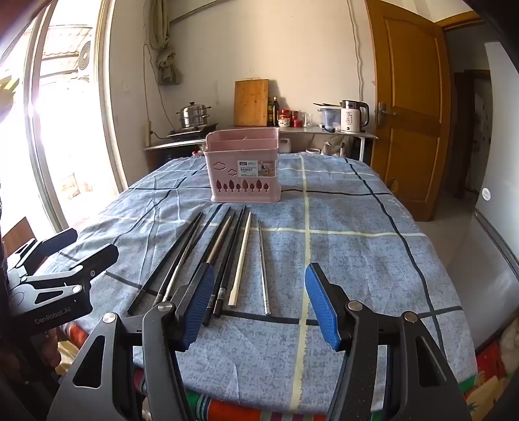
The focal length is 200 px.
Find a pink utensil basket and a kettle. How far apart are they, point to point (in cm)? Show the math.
Pink utensil basket: pixel (240, 157), depth ≈ 36.4 cm
Kettle: pixel (350, 111), depth ≈ 109.0 cm
Offset across the image ≈ 87.5 cm
Depth offset = 109.0 − 36.4 = 72.6 cm
Straight-line distance = √(offset across the image² + depth offset²) = √(87.5² + 72.6²) = 113.7 cm
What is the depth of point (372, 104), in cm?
135.8
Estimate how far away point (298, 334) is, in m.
0.167
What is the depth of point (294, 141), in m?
1.668
